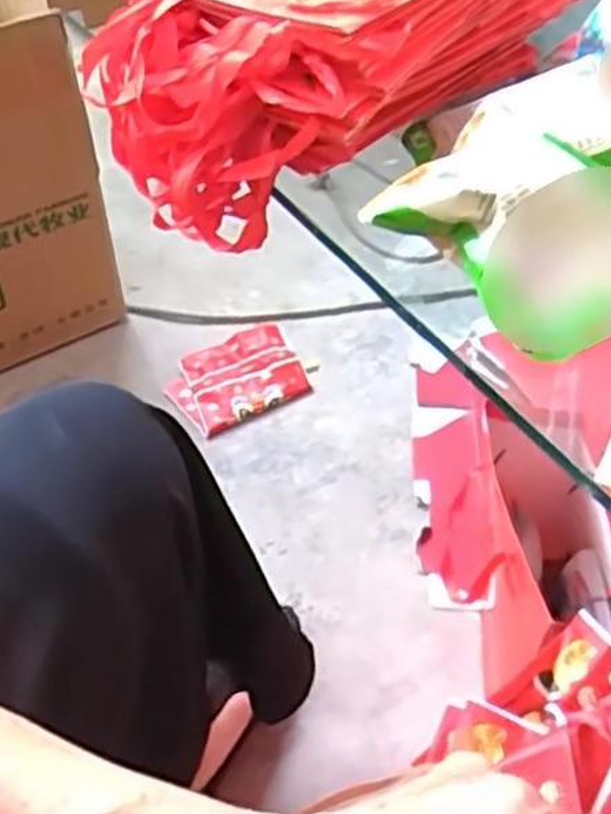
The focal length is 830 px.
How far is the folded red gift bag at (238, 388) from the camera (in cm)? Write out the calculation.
Opposite edges: (176, 406), (295, 352)
Real size ≈ 16.4 cm
Size in pixels = √((295 - 176)² + (406 - 352)²) = 131 px
Depth = focal length · real size / size in pixels = 830 · 16.4 / 131 = 103.9 cm
